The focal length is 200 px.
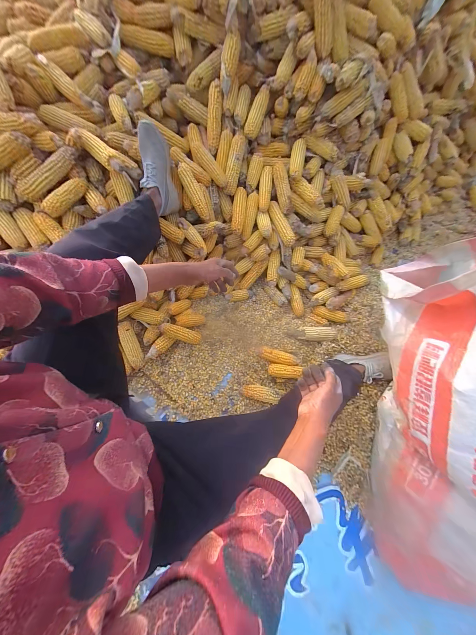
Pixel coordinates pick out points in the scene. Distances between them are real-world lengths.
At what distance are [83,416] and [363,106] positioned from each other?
118.8 centimetres

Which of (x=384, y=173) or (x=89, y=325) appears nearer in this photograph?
(x=89, y=325)

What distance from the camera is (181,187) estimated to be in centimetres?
69.5

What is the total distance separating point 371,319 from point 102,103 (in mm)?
1199

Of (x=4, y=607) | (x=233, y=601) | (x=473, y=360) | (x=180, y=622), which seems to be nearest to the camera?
(x=4, y=607)

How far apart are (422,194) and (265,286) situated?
3.054 ft

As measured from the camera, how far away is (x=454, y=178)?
42.86 inches

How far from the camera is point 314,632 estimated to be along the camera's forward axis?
52.8 cm

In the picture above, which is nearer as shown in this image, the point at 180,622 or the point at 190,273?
the point at 180,622

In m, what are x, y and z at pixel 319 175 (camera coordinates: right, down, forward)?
(0.316, -0.548, 0.789)

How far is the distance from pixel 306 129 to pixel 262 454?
106.5cm

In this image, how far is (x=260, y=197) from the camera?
760 mm

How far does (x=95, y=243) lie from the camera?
1.334 feet

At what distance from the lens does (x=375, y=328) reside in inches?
30.50

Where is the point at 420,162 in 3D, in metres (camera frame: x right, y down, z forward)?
(0.789, -0.672, 0.886)

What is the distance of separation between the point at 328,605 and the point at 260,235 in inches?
44.02

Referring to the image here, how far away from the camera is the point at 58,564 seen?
0.14 m

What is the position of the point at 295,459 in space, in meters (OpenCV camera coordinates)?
(0.085, 0.210, 0.302)

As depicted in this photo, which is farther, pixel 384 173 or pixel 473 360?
pixel 384 173

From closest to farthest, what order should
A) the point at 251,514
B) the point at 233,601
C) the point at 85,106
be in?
the point at 233,601 < the point at 251,514 < the point at 85,106

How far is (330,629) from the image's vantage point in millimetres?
531

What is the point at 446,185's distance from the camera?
1.08 meters

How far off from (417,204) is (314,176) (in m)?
0.58
